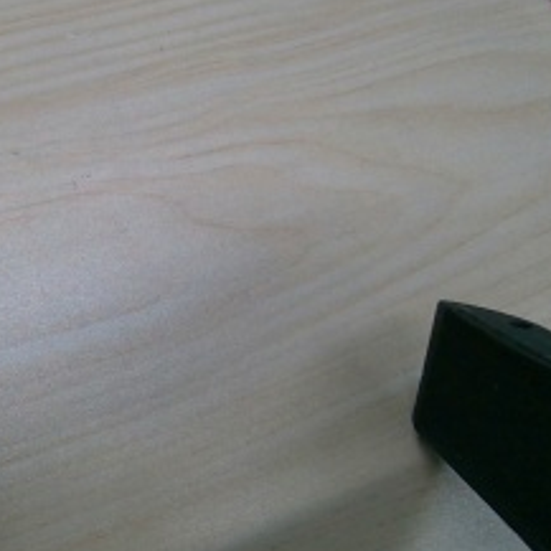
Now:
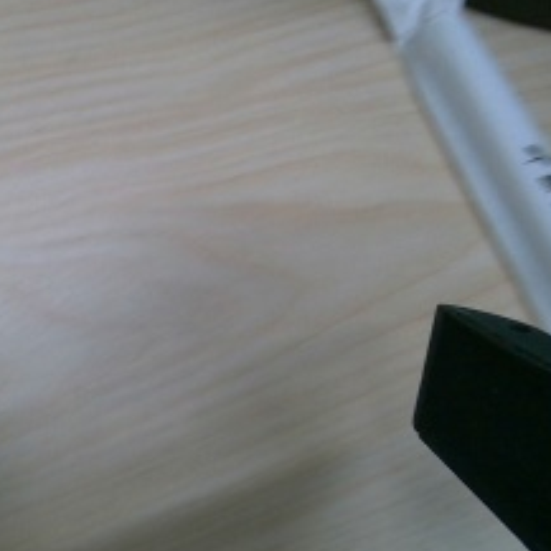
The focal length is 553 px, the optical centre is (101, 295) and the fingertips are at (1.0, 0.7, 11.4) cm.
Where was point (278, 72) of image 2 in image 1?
out of view
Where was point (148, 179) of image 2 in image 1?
[280, 89]
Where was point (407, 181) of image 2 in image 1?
out of view
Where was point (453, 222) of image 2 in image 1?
out of view
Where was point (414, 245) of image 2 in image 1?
out of view
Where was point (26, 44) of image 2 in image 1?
out of view
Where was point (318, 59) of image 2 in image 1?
out of view
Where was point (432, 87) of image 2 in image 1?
out of view
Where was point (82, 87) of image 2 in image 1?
[198, 7]
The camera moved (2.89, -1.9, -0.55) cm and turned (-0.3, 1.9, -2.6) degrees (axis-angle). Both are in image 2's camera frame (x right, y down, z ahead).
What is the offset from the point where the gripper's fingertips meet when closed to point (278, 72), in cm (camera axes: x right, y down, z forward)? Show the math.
Match in image 1: out of view, so can't triangulate
Depth by eye ≈ 15.6 cm
Right of the camera = (x − centre x) × depth / focal length = (278 − 101) × 15.6 / 553 = 5.0 cm
Down from the camera = (y − centre y) × depth / focal length = (72 − 295) × 15.6 / 553 = -6.3 cm
From the fingertips = (right, down, depth) − fingertips = (5.0, -6.3, 15.6) − (1.0, 0.7, 11.4) = (4.0, -7.0, 4.2) cm
Between the fingers? no
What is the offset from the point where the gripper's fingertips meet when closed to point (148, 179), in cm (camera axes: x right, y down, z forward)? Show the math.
Match in image 1: (280, 89)
Lens distortion: small
With the camera's turn undone = (280, 89) rotated by (0.3, -1.9, 2.6) degrees = (269, 96)
Shift in x = 269 − 148 = 121 px
Pixels from centre = 269 − 101 = 168 px
Depth = (focal length × move right − pixels from centre × move ahead) / shift = (553 × 2.89 − 168 × (-0.55)) / 121 = (1598.17 − (-92.4)) / 121 = 1690.57 / 121 = 14.0 cm
Right of the camera = (x − centre x) × depth / focal length = (148 − 101) × 14.0 / 553 = 1.2 cm
Down from the camera = (y − centre y) × depth / focal length = (179 − 295) × 14.0 / 553 = -2.9 cm
From the fingertips = (right, down, depth) − fingertips = (1.2, -2.9, 14.0) − (1.0, 0.7, 11.4) = (0.2, -3.6, 2.6) cm
Between the fingers? no
